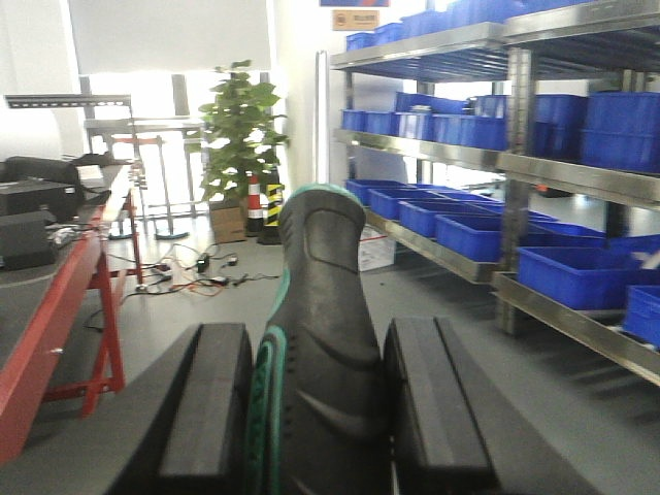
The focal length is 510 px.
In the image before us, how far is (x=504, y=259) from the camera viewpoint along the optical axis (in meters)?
2.343

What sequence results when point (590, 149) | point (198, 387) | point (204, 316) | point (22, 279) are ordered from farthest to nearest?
point (204, 316), point (590, 149), point (22, 279), point (198, 387)

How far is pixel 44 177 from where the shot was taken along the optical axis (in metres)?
1.858

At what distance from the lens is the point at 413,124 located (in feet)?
9.020

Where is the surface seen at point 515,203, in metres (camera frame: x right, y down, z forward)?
(0.861, -0.098, 2.235)

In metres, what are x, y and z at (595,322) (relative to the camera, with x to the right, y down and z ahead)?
(0.961, 0.334, 1.778)

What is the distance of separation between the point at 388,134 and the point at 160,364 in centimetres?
304.3

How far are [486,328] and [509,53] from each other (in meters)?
1.281

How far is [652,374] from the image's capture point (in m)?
1.582

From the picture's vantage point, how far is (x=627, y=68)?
223.3cm

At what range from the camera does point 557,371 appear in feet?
6.961

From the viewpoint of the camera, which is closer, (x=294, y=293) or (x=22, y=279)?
(x=294, y=293)

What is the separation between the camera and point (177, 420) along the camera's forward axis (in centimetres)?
8.1

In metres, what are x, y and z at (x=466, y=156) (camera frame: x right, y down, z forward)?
(0.672, -0.316, 2.308)

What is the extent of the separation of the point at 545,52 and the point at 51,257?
1.915 meters

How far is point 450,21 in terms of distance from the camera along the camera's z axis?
2.378 meters

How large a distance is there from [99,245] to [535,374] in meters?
1.749

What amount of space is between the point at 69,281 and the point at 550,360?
1.920 m

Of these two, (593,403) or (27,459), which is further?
(593,403)

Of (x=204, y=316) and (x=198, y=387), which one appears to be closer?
(x=198, y=387)

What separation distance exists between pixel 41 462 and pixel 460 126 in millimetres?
2458

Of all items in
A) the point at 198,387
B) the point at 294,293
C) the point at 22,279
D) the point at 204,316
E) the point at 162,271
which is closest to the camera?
the point at 198,387

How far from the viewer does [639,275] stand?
1946 mm
